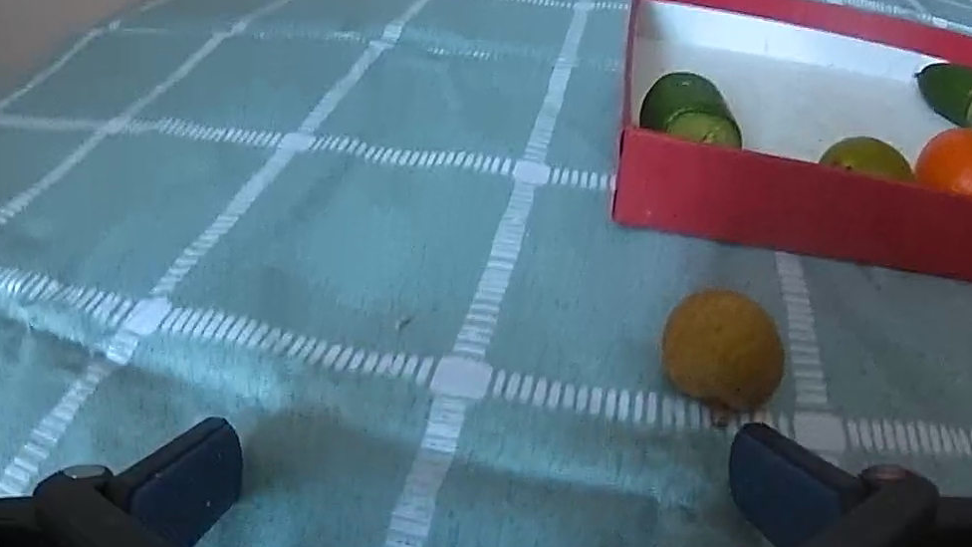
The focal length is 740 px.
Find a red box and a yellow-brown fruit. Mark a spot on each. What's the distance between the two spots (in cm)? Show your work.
Red box: at (803, 64), depth ≈ 34.5 cm
Yellow-brown fruit: at (719, 338), depth ≈ 15.8 cm
Offset across the image ≈ 15.7 cm
Depth offset = 34.5 − 15.8 = 18.7 cm
Straight-line distance = √(offset across the image² + depth offset²) = √(15.7² + 18.7²) = 24.4 cm
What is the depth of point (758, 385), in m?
0.158
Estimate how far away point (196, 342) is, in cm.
18.0
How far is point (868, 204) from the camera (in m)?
0.201
